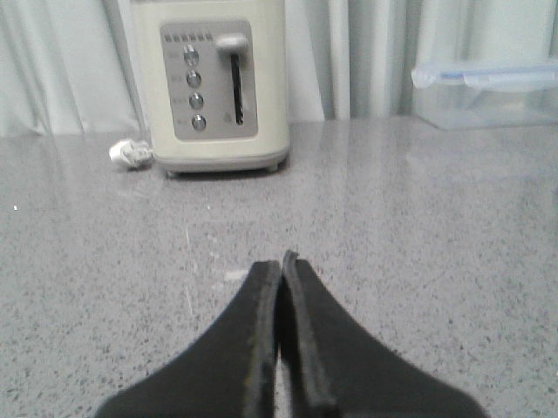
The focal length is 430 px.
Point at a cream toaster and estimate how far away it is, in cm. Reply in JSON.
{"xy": [219, 83], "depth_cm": 40.8}
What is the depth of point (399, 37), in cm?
67.7
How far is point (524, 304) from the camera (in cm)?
24.5
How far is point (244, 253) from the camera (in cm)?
31.0
